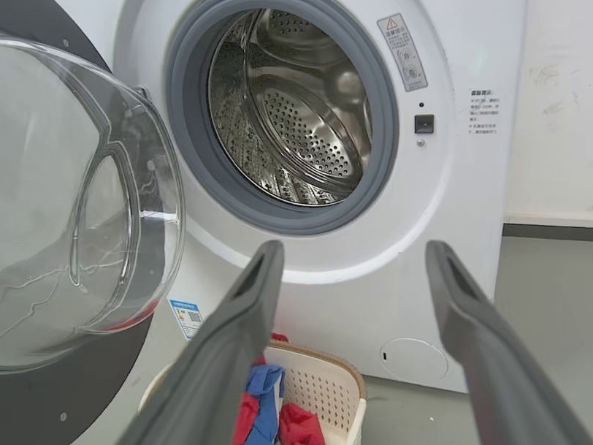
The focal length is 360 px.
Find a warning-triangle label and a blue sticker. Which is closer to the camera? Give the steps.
Warning-triangle label: pixel (403, 52), depth: about 39.9 cm
Blue sticker: pixel (185, 317), depth: about 74.5 cm
Comparison: 39.9 < 74.5
Closer: warning-triangle label
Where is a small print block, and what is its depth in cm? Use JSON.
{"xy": [483, 112], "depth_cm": 38.6}
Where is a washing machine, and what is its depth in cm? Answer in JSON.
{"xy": [352, 316], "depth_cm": 59.7}
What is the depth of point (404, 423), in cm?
61.2
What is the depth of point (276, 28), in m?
0.763
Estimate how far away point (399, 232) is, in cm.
51.0
